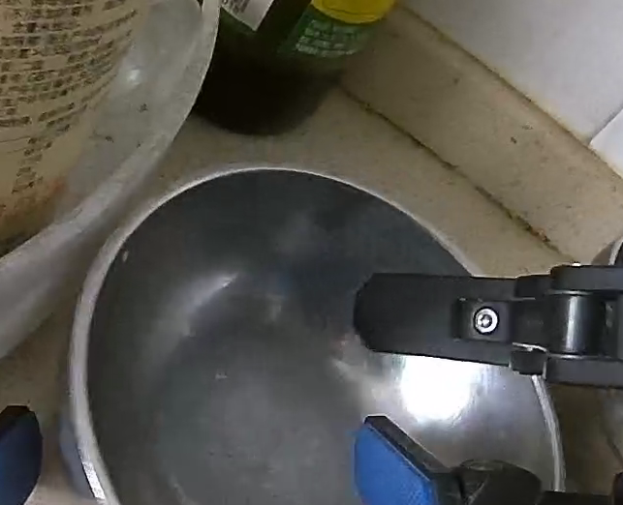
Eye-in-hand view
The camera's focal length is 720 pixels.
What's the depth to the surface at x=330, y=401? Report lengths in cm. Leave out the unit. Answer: 17.8
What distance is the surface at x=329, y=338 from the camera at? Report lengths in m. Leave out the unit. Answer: 0.184
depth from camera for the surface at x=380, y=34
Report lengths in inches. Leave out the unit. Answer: 10.7
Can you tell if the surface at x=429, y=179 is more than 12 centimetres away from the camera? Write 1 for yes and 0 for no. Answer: 1
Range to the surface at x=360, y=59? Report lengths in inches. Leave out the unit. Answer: 10.5
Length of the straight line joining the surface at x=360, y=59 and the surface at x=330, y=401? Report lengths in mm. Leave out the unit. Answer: 142
